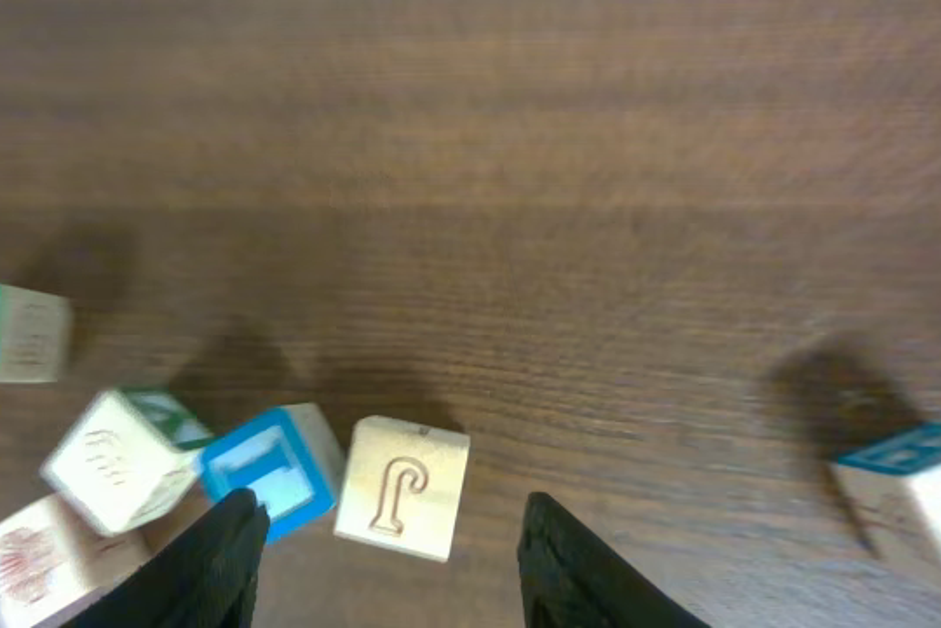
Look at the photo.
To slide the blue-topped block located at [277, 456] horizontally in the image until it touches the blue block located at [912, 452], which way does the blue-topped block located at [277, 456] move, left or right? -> right
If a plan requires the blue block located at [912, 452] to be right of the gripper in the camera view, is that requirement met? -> yes
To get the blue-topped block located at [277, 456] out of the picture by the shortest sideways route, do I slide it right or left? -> left
